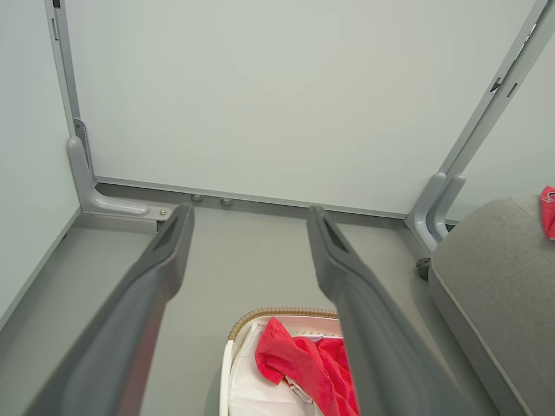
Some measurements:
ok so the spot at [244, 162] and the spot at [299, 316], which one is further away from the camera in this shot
When the spot at [244, 162] and the spot at [299, 316] are compared by camera distance, the farther is the spot at [244, 162].
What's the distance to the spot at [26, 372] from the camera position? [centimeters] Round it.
The spot at [26, 372] sits 41 cm from the camera.
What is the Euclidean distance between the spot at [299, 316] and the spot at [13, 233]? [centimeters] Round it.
Measured point to point, the spot at [299, 316] and the spot at [13, 233] are 48 cm apart.
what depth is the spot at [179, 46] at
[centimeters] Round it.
The camera is separated from the spot at [179, 46] by 55 cm.
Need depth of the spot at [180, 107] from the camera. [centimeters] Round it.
In camera coordinates, the spot at [180, 107] has a depth of 63 cm.
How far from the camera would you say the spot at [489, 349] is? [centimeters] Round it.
From the lens, the spot at [489, 349] is about 54 cm away.
